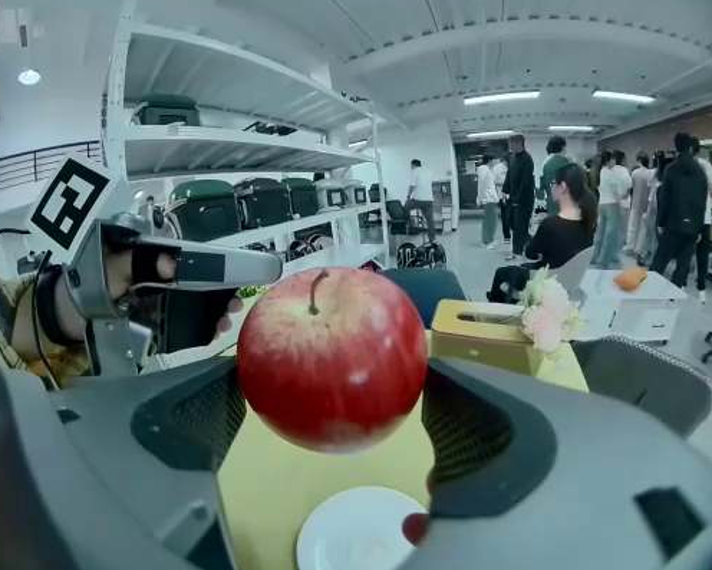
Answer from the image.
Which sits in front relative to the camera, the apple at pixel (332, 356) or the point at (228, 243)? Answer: apple at pixel (332, 356)
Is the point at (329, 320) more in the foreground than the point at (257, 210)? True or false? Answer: true
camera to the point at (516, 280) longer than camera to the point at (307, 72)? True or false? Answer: false
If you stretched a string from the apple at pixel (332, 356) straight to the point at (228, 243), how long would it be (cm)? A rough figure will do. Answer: 83
